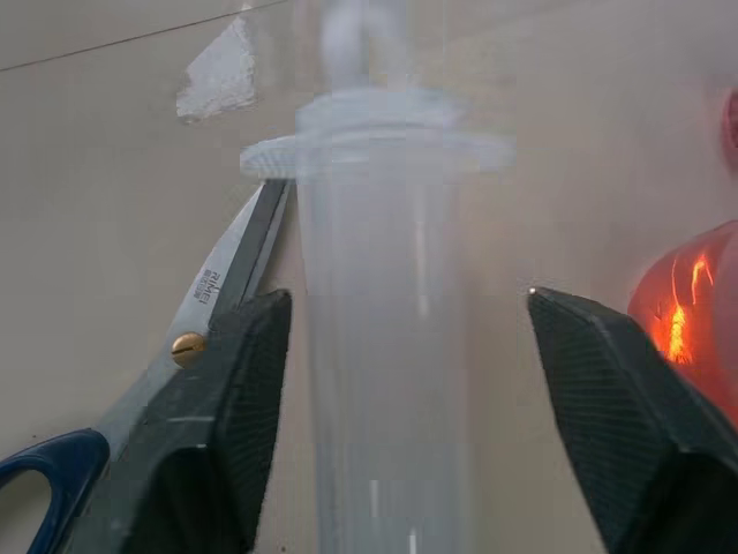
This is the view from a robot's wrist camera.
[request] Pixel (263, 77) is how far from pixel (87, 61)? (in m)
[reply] 0.065
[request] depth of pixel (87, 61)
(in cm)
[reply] 16.2
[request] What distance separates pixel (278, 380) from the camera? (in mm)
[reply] 88
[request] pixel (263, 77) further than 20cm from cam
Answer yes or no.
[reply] No
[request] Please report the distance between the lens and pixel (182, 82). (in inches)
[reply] 6.3
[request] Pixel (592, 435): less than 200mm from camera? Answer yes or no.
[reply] Yes
